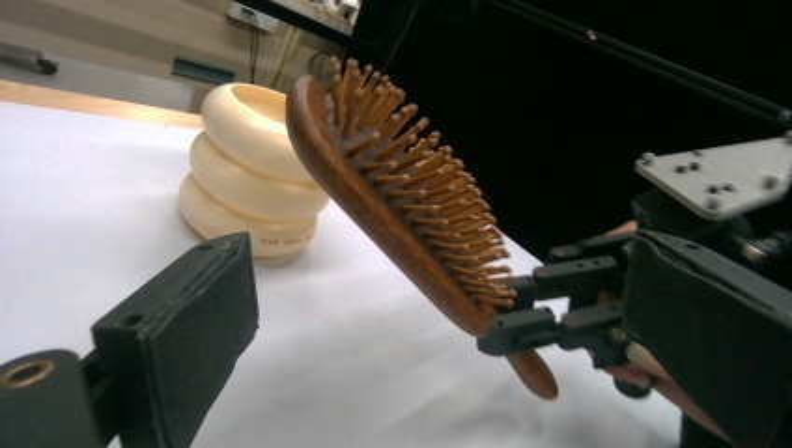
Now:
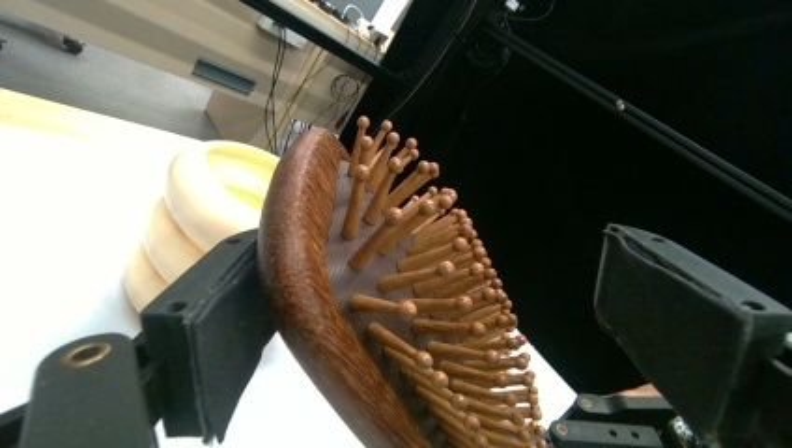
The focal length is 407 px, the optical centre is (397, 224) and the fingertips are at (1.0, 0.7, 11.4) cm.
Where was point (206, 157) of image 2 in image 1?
[232, 93]
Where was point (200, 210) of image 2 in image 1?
[239, 131]
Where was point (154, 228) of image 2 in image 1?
[199, 159]
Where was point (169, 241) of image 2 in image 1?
[215, 166]
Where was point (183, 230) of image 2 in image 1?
[227, 153]
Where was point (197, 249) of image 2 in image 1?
[242, 167]
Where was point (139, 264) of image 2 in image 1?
[190, 189]
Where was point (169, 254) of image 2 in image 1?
[217, 176]
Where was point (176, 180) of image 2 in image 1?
[210, 113]
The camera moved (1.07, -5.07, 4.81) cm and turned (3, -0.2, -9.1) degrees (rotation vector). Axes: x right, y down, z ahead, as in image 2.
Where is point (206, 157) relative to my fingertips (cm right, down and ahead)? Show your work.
Same point in image 1: (232, 93)
Lens distortion: small
Corrected for the turn = (232, 93) rotated by (-3, 0.2, 9.1) degrees = (257, 93)
Shift in y = 93 - 157 = -64 px
Pixels from centre = 93 - 224 = -131 px
Depth = (focal length × move down - pixels from centre × move ahead) / shift = (407 × (-5.07) - (-131) × 4.81) / (-64) = (-2063.49 - (-630.11)) / (-64) = -1433.38 / (-64) = 22.4 cm
Right of the camera = (x - centre x) × depth / focal length = (206 - 397) × 22.4 / 407 = -10.5 cm
Down from the camera = (y - centre y) × depth / focal length = (157 - 224) × 22.4 / 407 = -3.7 cm
From the fingertips = (right, down, depth) - fingertips = (-10.5, -3.7, 22.4) - (1.0, 0.7, 11.4) = (-11.5, -4.4, 11.0) cm
If I closed now, would that point be between the fingertips? no
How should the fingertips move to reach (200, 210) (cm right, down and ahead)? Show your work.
Same point in image 1: (239, 131)
Lens distortion: small
Corrected for the turn = (239, 131) rotated by (-3, 0.2, 9.1) degrees = (257, 130)
Shift in y = 130 - 210 = -80 px
Pixels from centre = 130 - 224 = -94 px
Depth = (focal length × move down - pixels from centre × move ahead) / shift = (407 × (-5.07) - (-94) × 4.81) / (-80) = (-2063.49 - (-452.14)) / (-80) = -1611.35 / (-80) = 20.1 cm
Right of the camera = (x - centre x) × depth / focal length = (200 - 397) × 20.1 / 407 = -9.7 cm
Down from the camera = (y - centre y) × depth / focal length = (210 - 224) × 20.1 / 407 = -0.7 cm
From the fingertips = (right, down, depth) - fingertips = (-9.7, -0.7, 20.1) - (1.0, 0.7, 11.4) = (-10.7, -1.4, 8.7) cm
If I closed now, would that point be between the fingertips? no
